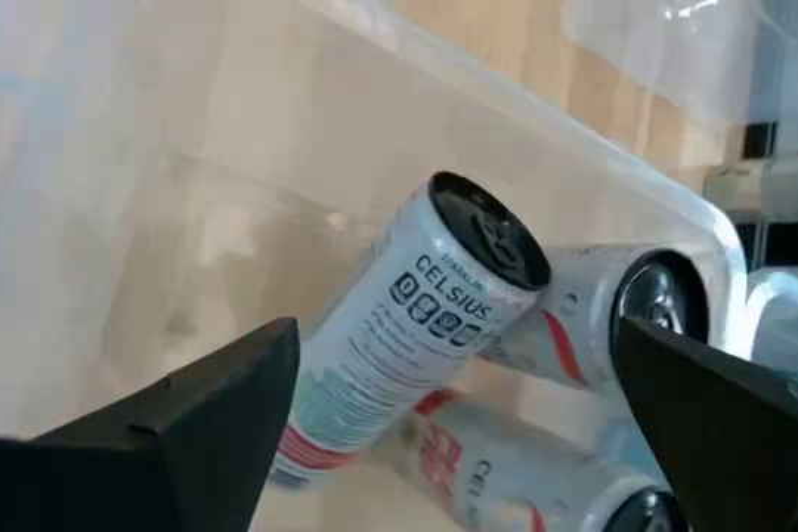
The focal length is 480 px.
1. can u tell if the white metal can is left or right of gripper
Use a full sentence.
Compared with the jaws, the white metal can is off to the left.
2. Is moving up or moving down in the wrist cam view what aims the gripper at the white metal can? Use a full sentence.
Going by the hand-eye camera, the hand must shift toward the white metal can down.
3. how far do the fingers have to go forward to get to the white metal can
[inches] Use a full sentence.
The gripper's remaining advance to be level with the white metal can is 2.1 inches.
